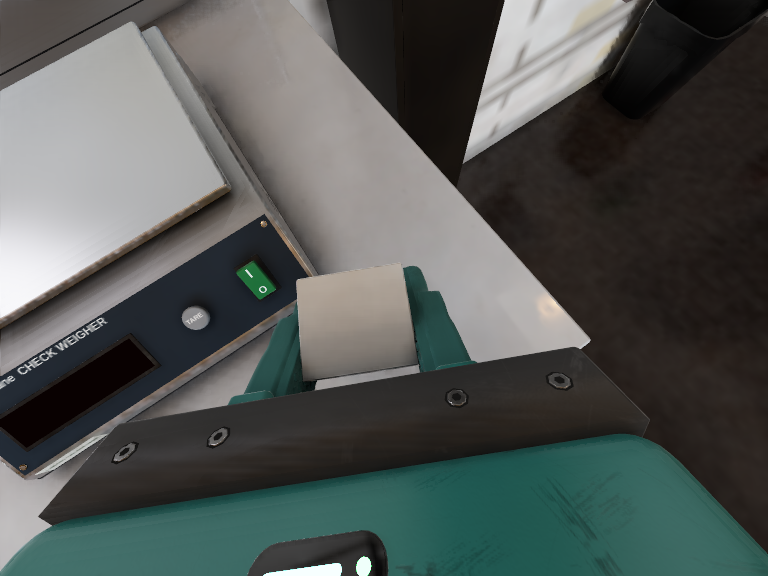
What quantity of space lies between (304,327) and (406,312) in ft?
0.12

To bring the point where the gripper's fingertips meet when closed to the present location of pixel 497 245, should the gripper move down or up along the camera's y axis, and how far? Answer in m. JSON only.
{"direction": "up", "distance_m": 0.041}

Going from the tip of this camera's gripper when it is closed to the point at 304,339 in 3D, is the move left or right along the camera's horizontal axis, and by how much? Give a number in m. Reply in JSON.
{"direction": "left", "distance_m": 0.018}

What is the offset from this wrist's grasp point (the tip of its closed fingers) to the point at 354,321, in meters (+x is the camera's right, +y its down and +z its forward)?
(0.000, 0.010, -0.051)

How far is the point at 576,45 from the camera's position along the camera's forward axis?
109.2 centimetres

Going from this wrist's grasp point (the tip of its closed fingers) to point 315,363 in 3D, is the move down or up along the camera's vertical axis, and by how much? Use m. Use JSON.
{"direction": "down", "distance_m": 0.025}

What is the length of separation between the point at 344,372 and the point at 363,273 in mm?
36

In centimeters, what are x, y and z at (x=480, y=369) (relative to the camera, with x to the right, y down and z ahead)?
(2.1, 1.8, 6.3)

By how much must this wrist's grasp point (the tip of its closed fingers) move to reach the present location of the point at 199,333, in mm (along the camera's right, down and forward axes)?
(-139, 35, 76)

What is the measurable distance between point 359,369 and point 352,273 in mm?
35

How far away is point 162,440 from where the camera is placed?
0.201ft

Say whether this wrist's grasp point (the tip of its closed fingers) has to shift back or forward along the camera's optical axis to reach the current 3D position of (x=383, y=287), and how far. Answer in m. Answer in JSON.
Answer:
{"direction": "back", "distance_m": 0.048}

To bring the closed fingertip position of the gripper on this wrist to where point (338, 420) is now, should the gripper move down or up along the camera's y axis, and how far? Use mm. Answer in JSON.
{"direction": "down", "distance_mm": 25}

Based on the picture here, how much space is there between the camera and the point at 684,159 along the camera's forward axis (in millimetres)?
1253

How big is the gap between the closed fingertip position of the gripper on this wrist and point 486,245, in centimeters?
15.7

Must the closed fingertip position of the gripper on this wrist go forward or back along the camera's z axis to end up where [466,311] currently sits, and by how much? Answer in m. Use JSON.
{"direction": "forward", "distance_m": 0.094}

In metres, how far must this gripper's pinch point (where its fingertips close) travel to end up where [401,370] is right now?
0.11

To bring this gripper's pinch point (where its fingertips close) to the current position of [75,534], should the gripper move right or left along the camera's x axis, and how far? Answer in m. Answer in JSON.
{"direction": "left", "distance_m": 0.041}

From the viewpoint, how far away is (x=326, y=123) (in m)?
0.32

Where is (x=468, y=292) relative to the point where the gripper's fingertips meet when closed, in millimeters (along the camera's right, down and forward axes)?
(86, 2, 98)
